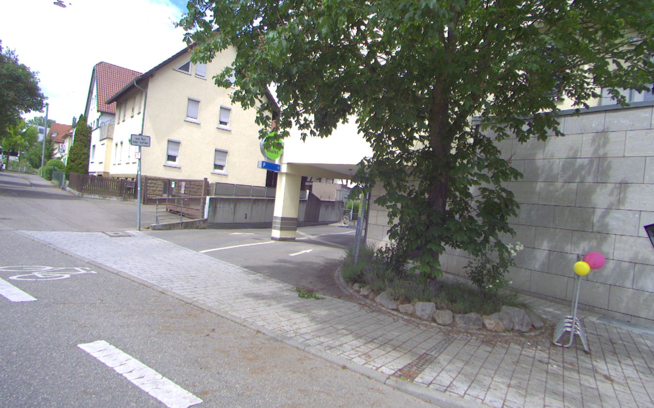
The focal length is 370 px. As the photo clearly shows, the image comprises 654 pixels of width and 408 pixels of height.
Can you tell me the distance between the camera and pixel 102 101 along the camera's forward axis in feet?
119

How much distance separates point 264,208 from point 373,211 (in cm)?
780

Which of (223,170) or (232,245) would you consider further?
(223,170)

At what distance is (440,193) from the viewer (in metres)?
6.53

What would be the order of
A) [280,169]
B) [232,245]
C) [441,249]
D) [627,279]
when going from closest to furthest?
1. [441,249]
2. [627,279]
3. [232,245]
4. [280,169]

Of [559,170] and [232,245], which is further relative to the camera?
[232,245]

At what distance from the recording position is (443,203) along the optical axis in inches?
256

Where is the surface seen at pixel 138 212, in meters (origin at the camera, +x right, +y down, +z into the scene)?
(-8.90, 0.39, 17.10)

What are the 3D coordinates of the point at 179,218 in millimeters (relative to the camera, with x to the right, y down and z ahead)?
(-6488, 622, 15951)

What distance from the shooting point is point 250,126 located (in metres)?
27.5

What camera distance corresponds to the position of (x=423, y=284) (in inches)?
252

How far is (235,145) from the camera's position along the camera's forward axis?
88.1 feet

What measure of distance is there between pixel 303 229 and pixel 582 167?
54.2 feet

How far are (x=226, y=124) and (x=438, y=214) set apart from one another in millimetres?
23049

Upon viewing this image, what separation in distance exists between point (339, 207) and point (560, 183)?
25.5m

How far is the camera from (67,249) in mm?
7595

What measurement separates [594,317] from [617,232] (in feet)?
5.86

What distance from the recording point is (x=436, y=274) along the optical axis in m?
6.19

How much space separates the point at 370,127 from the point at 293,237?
823cm

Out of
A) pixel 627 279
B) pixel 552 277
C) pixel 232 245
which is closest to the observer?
pixel 627 279

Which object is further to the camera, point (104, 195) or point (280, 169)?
point (104, 195)

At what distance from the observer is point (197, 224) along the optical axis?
555 inches

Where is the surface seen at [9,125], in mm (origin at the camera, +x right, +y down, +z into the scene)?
(-17503, -4155, 19863)
